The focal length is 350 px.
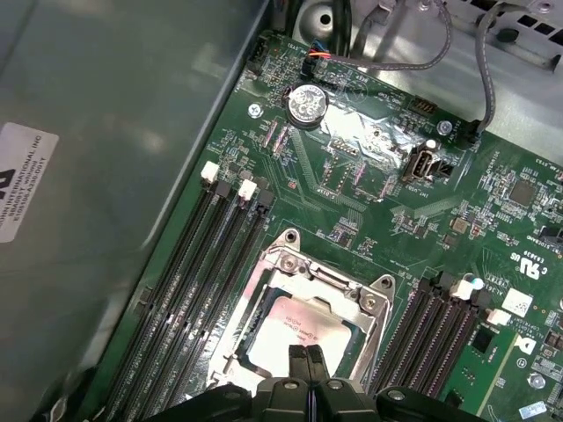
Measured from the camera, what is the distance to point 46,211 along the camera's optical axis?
9.6cm

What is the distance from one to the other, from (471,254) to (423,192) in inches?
1.62

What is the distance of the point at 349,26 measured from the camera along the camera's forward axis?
0.197m

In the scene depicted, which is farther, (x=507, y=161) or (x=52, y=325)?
(x=507, y=161)

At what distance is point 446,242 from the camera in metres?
0.181

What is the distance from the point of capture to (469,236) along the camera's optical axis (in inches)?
7.16

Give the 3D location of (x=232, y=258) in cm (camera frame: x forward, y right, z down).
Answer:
(18.4, -2.6, 2.3)

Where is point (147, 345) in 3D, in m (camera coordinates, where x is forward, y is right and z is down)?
(0.184, -0.072, 0.070)

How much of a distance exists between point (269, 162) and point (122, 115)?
0.088 metres

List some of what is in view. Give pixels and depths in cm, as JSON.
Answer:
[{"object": "cpu cover", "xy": [303, 269], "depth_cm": 18.0}, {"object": "green motherboard", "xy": [369, 193], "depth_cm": 18.4}]

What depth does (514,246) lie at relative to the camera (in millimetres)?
181

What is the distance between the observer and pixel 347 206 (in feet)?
0.603

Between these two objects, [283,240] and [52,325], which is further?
[283,240]

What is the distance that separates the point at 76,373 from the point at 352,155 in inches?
7.20

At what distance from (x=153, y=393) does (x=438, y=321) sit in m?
0.154

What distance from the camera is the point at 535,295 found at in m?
0.180

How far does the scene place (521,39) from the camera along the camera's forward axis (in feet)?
0.637
